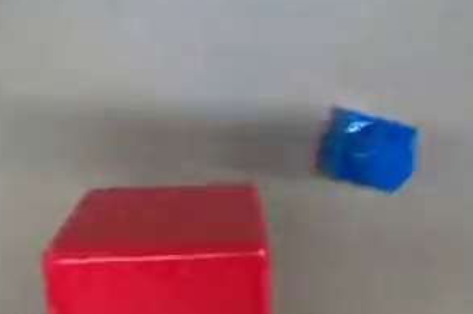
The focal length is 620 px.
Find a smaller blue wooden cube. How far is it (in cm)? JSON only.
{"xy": [364, 149], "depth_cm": 27.6}
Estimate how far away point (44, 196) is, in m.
0.31
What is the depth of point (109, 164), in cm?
31.0
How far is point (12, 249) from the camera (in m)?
0.32
